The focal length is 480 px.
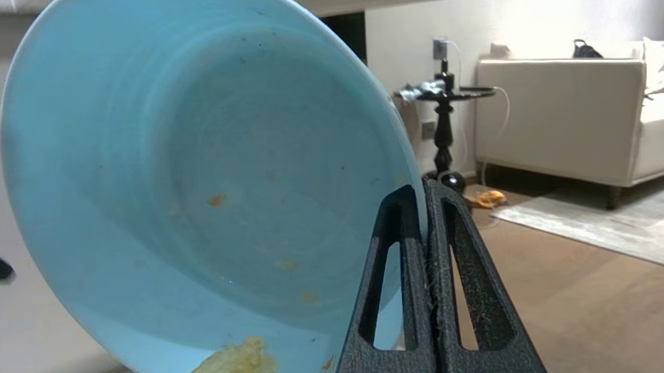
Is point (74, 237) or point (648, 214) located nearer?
point (74, 237)

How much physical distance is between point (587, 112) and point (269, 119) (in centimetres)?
222.4

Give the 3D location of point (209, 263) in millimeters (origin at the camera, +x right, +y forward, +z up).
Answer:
(-46, 188, -30)

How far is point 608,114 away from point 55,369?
211.5 cm

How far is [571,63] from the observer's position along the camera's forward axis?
2.059 meters

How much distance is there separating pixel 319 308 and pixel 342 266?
1.8 centimetres

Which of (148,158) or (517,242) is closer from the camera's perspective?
(148,158)

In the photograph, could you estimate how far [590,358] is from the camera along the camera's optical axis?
118.2 centimetres

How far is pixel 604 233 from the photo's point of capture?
2.073 m

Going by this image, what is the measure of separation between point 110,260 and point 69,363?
1.078 m

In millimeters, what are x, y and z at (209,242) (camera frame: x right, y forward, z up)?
(-46, 187, -21)

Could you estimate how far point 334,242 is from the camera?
0.564 ft

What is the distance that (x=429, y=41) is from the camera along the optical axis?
226.4 centimetres

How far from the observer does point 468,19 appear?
236.5cm

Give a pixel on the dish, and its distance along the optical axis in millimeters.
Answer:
[202,173], 180 millimeters

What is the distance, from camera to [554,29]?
9.038ft

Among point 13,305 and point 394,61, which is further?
point 394,61

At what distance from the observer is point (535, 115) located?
89.05 inches
